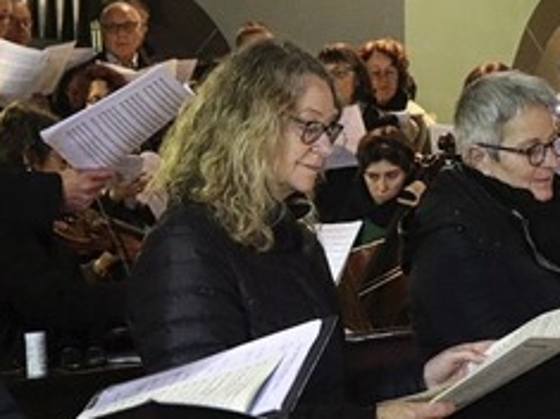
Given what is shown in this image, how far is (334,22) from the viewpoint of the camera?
7675 mm

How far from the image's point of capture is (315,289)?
2.49 m

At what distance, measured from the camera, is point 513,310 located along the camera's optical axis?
116 inches

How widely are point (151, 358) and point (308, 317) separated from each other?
26 centimetres

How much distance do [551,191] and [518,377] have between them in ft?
2.13

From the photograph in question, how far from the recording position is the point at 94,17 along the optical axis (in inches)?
310

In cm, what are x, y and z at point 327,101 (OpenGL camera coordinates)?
(8, 18, -256)

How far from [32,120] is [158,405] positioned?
2.76 m

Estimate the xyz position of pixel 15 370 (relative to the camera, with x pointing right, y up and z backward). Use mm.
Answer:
(-535, -328, -3109)

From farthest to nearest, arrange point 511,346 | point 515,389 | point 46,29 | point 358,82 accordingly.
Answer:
point 46,29 > point 358,82 > point 515,389 > point 511,346

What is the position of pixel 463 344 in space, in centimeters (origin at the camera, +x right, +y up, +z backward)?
(34, -25, -293)

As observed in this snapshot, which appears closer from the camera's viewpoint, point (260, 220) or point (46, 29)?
point (260, 220)

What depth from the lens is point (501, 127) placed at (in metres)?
3.14

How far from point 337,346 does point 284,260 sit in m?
0.21

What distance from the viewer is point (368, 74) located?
228 inches

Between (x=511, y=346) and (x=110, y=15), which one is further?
(x=110, y=15)

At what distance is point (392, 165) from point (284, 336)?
10.5 ft

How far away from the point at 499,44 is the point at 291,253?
5812mm

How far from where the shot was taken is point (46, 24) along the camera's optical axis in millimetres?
7724

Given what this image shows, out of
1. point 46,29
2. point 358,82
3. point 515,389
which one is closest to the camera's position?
point 515,389

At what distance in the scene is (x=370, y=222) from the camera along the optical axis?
476 cm

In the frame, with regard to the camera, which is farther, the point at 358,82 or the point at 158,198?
the point at 358,82

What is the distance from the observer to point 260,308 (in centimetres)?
237
